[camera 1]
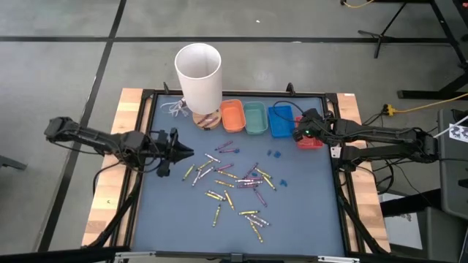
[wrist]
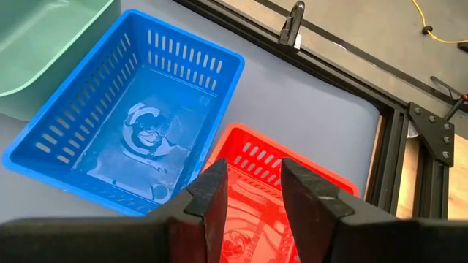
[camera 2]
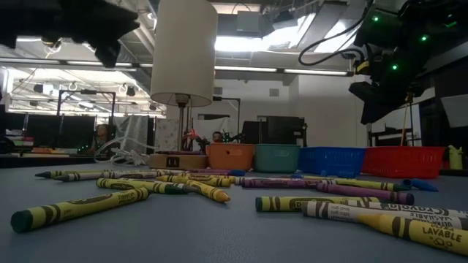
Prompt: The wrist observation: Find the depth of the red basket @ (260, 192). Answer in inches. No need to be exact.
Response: About 9 inches.

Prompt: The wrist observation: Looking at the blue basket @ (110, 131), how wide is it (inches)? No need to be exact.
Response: About 4 inches.

